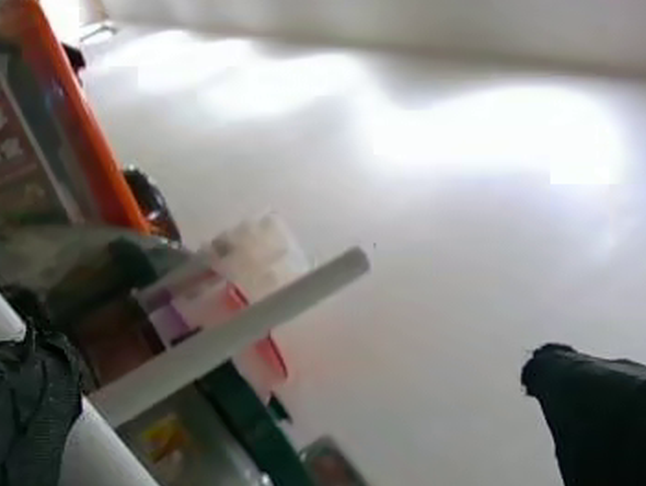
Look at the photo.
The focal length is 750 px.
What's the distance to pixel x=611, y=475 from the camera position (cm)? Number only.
8.6
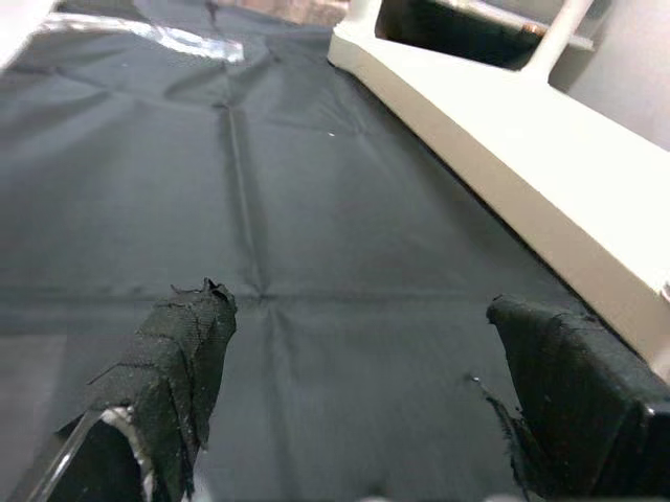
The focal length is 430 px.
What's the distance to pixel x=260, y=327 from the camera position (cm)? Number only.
19.3
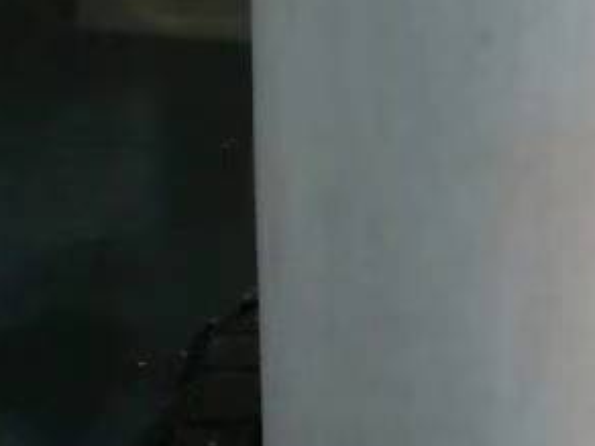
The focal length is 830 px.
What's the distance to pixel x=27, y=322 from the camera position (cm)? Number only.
18.7
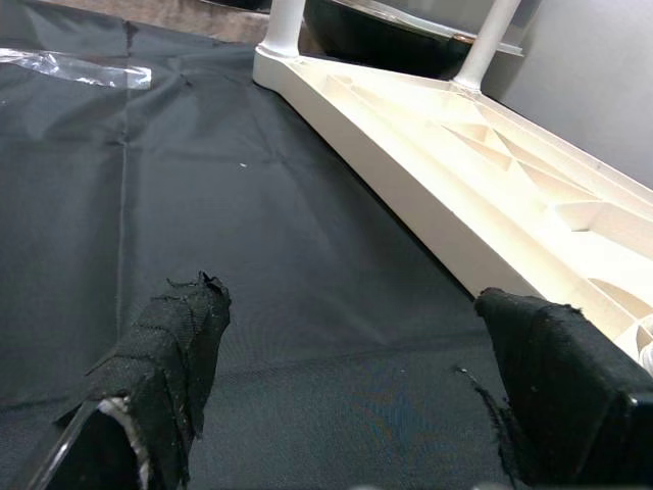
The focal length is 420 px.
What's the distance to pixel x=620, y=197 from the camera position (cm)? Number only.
48.2
